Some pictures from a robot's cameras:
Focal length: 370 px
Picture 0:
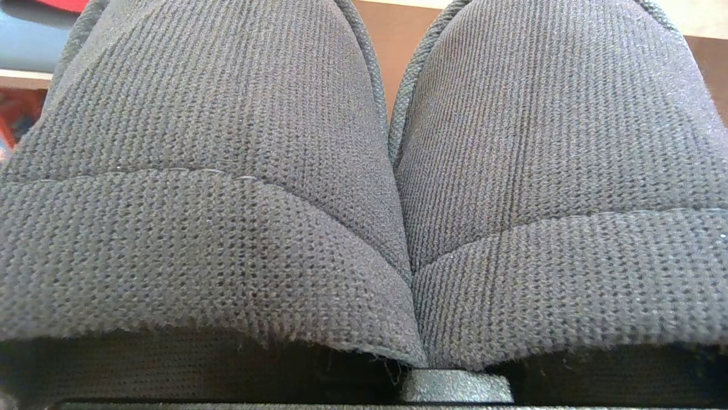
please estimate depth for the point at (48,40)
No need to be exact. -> About 60 cm.
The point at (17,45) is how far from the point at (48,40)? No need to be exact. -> About 5 cm.
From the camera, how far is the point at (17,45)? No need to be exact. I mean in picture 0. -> About 61 cm.
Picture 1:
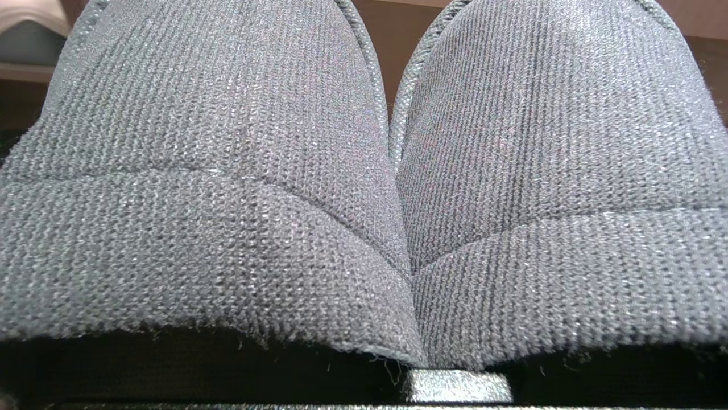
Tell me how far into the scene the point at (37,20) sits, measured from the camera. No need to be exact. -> About 61 cm.
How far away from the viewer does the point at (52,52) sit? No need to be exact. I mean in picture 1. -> About 63 cm.
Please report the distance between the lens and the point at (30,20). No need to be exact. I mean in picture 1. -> About 61 cm.
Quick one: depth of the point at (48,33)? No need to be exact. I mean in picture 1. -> About 62 cm.
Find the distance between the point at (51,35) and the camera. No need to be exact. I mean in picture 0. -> About 60 cm.
